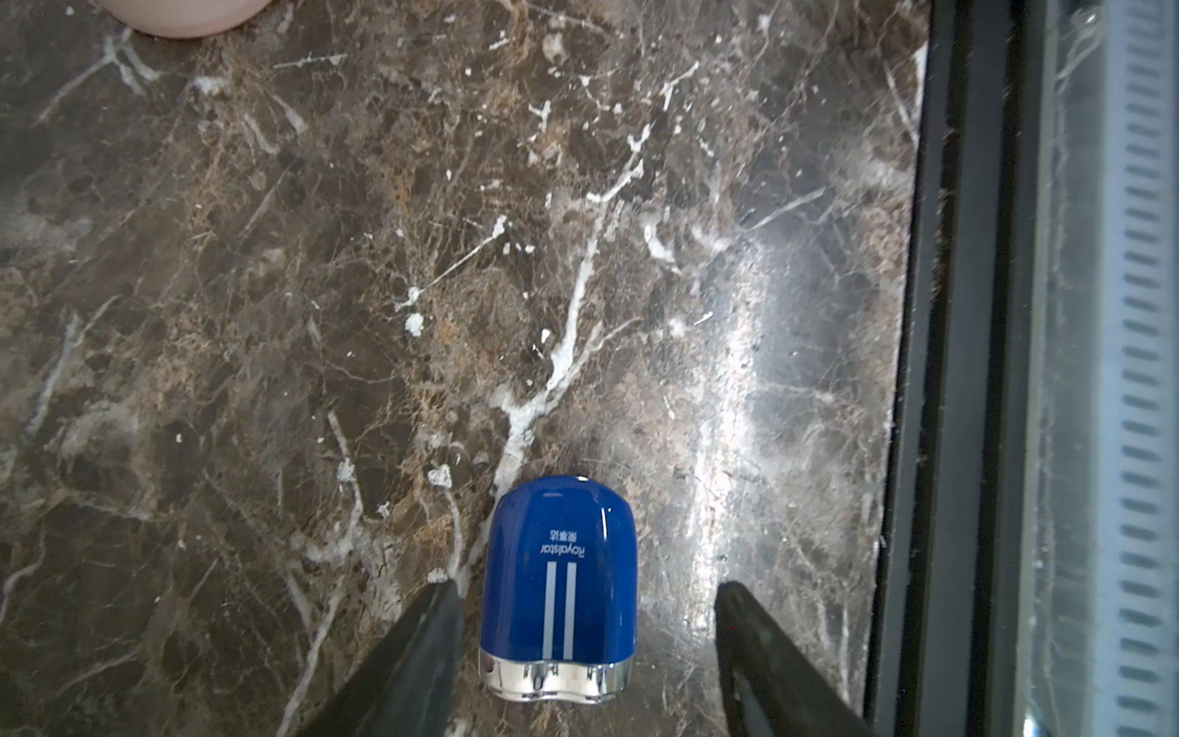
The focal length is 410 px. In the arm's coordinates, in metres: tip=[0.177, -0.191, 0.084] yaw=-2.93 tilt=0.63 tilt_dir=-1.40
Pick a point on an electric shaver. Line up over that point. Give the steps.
Electric shaver: at (560, 588)
Spot straight below the gripper: (582, 546)
Error right in the picture ~ -0.008 m
Error up in the picture ~ -0.013 m
Picture right, in the arm's axes = (cos(yaw), sin(yaw)) = (cos(-2.93), sin(-2.93)) = (-0.978, -0.210)
Picture up, in the arm's axes = (-sin(yaw), cos(yaw)) = (0.210, -0.978)
Move = error right * picture right + error up * picture up = -0.008 * (-0.978, -0.210) + (-0.013) * (0.210, -0.978) = (0.005, 0.014) m
Goal = tip + move = (0.177, -0.191) + (0.005, 0.014) = (0.182, -0.177) m
Distance to move = sqrt(0.005**2 + 0.014**2) = 0.015 m
Lined up before moving (within 0.02 m)? 0.015 < 0.02, so yes
